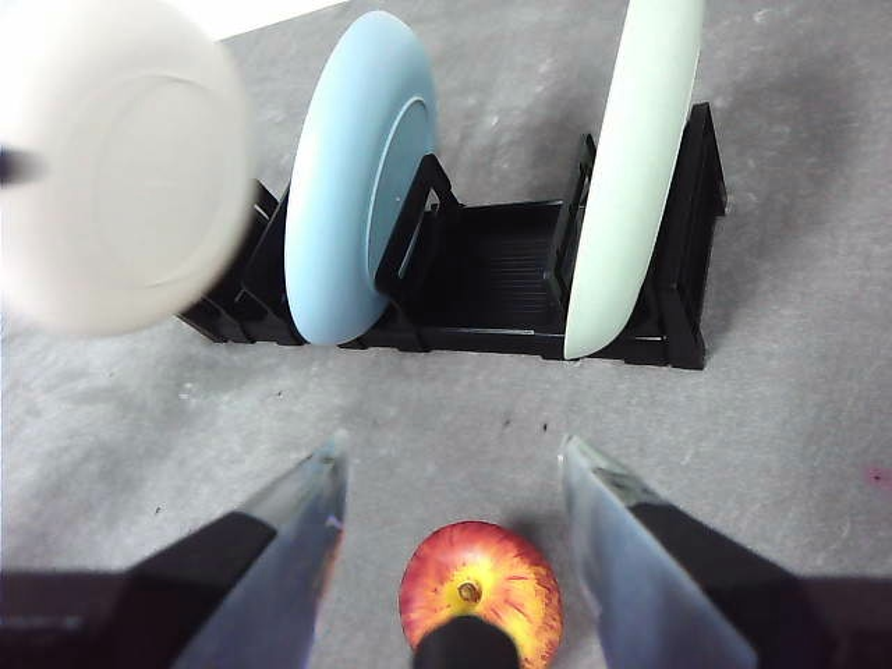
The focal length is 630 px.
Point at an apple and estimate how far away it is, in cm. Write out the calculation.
Location: (478, 570)
Edge pixels: (403, 577), (560, 605)
Size in pixels = sqrt((560 - 403)^2 + (605 - 577)^2) = 159 px
Actual size ≈ 7.0 cm
Distance from the camera = focal length * actual size / size in pixels = 630 * 7.0 / 159 = 27.7 cm
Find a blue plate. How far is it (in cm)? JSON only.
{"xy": [370, 126], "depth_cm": 31.1}
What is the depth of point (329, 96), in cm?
29.5
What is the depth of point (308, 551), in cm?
10.6
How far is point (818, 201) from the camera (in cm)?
36.1
